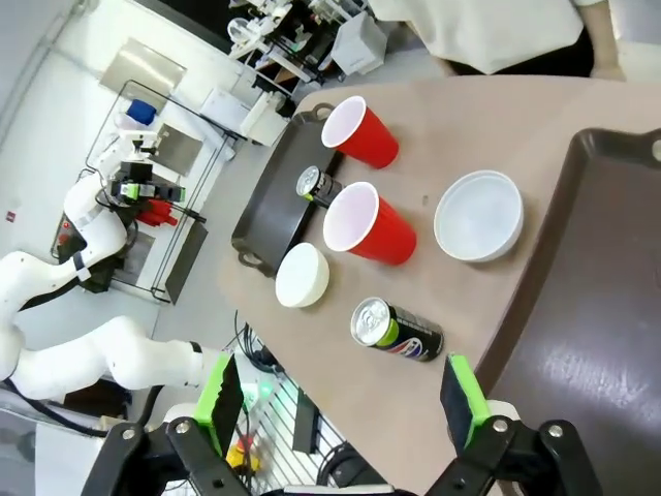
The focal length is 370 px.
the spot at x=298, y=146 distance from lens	87 centimeters
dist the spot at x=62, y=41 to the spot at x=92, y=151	136 centimeters
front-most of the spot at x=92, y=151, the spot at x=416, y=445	The spot at x=416, y=445
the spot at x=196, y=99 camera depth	368 centimeters
